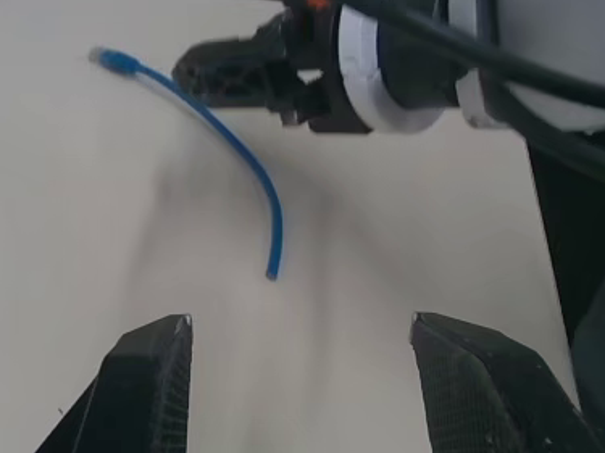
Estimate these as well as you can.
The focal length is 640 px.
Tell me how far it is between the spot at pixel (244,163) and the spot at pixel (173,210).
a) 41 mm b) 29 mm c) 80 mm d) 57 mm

d

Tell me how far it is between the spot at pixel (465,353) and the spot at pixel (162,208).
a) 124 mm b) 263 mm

b

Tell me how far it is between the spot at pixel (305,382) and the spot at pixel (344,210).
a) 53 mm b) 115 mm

b

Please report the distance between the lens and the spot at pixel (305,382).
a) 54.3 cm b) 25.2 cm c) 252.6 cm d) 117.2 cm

b

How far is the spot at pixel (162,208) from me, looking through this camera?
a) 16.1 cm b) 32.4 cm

b

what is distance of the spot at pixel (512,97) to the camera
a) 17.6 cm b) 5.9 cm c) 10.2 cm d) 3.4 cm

a

